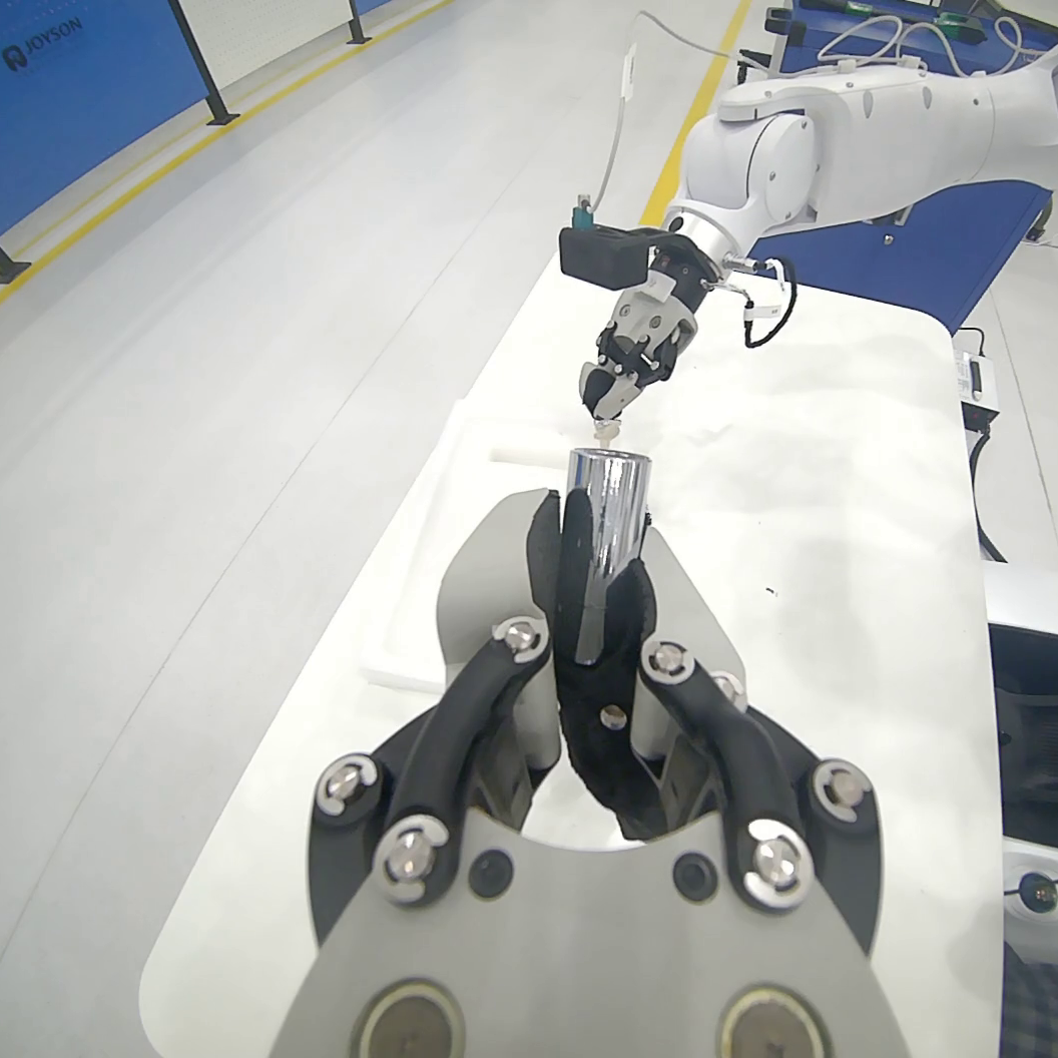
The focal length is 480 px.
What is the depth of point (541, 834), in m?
0.361
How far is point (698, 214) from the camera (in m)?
0.382
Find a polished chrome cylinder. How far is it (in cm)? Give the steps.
Pixel: (608, 483)
Edge pixels: (592, 662), (611, 450)
Size in the image = sqrt((611 - 592)^2 + (662 - 450)^2) = 213 px
Real size: about 5.2 cm
Depth = focal length * real size / size in the image = 480 * 5.2 / 213 = 11.7 cm
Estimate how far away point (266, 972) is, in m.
0.306
